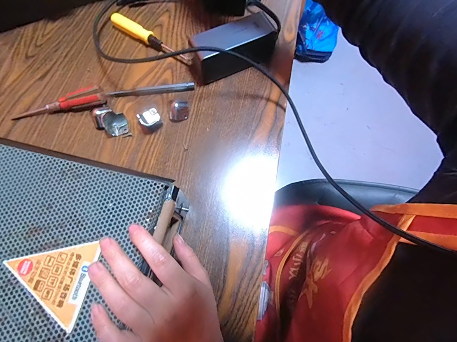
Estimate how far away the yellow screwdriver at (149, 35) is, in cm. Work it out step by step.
Opposite edges: (110, 16), (190, 63)
Physical size across the line of sight ~ 15.7 cm
Size in pixels = sqrt((190 - 110)**2 + (63 - 16)**2) = 93 px
Focal length ~ 230 px
Distance = focal length * physical size / size in pixels = 230 * 15.7 / 93 = 38.8 cm
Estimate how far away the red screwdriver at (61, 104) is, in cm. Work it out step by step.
Opposite edges: (11, 118), (105, 100)
Physical size across the line of sight ~ 14.2 cm
Size in pixels = sqrt((105 - 11)**2 + (118 - 100)**2) = 96 px
Distance = focal length * physical size / size in pixels = 230 * 14.2 / 96 = 34.0 cm
